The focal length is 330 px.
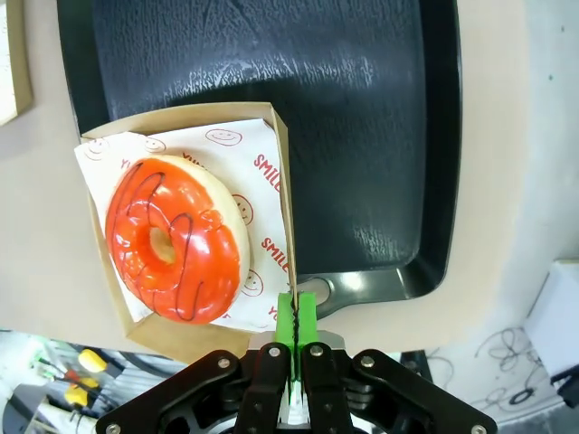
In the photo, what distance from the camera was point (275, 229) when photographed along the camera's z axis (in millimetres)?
154

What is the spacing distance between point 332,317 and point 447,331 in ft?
0.446

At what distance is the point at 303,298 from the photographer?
5.21 inches

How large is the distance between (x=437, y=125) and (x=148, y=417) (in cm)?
23.7

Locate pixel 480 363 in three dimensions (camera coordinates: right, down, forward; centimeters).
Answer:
(111.5, 82.6, 161.6)

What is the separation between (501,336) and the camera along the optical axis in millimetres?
1511

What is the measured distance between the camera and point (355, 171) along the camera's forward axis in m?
0.244

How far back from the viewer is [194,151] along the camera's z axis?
143mm

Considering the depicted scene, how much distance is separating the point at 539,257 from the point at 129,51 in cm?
169.9

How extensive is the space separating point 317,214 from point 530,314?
1.796 m

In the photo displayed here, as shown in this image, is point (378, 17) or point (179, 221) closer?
point (179, 221)

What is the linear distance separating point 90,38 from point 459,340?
0.477 meters

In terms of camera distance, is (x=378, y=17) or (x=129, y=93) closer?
(x=378, y=17)

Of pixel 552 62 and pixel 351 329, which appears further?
pixel 552 62

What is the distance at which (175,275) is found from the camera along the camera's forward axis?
149 millimetres

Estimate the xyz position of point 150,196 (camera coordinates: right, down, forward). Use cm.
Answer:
(-6.5, -1.3, 13.9)

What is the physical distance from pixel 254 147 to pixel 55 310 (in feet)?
1.346

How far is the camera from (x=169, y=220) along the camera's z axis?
13.8cm

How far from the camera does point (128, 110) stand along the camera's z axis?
22.7cm

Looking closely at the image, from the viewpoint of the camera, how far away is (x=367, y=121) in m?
0.226

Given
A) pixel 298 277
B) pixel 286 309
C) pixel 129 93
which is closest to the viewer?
pixel 286 309

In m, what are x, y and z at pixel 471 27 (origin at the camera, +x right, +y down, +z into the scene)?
(0.132, -0.146, 0.188)

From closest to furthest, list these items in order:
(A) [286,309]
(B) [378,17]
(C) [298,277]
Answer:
(A) [286,309]
(B) [378,17]
(C) [298,277]
